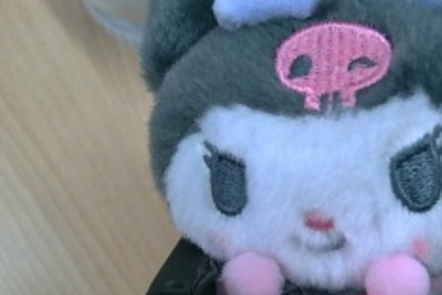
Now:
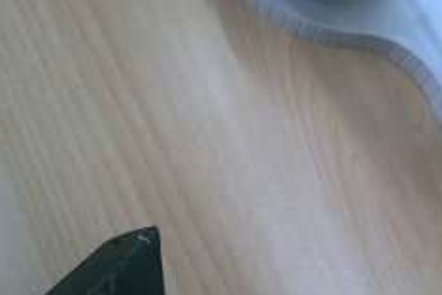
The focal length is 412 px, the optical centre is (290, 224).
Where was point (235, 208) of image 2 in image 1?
[116, 208]
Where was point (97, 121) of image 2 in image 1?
[0, 156]
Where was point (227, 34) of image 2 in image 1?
[93, 63]
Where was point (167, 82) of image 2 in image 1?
[49, 114]
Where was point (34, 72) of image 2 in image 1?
out of view
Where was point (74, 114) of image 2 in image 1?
out of view
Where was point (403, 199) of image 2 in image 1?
hidden
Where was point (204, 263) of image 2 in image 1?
[98, 253]
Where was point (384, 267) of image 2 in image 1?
hidden
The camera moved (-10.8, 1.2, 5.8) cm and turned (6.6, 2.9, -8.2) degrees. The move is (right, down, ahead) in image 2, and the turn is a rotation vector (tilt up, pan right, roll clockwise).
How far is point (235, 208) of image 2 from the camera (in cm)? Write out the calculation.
Match in image 1: (116, 208)
Lens distortion: small
Corrected for the turn = (116, 208) rotated by (-6.6, -2.9, 8.2) degrees = (92, 229)
Disparity in x = 92 − 235 = -143 px
Pixels from centre = 92 − 290 = -198 px
Depth = (focal length × move right − pixels from centre × move ahead) / disparity = (412 × (-10.8) − (-198) × 5.8) / (-143) = (-4449.6 − (-1148.4)) / (-143) = -3301.2 / (-143) = 23.1 cm
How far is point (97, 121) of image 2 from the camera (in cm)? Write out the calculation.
Match in image 1: (0, 156)
Lens distortion: small
Corrected for the turn = (0, 156) rotated by (-6.6, -2.9, 8.2) degrees = (-17, 160)
Disparity in x = -17 − 97 = -114 px
Pixels from centre = -17 − 290 = -307 px
Depth = (focal length × move right − pixels from centre × move ahead) / disparity = (412 × (-10.8) − (-307) × 5.8) / (-114) = (-4449.6 − (-1780.6)) / (-114) = -2669 / (-114) = 23.4 cm
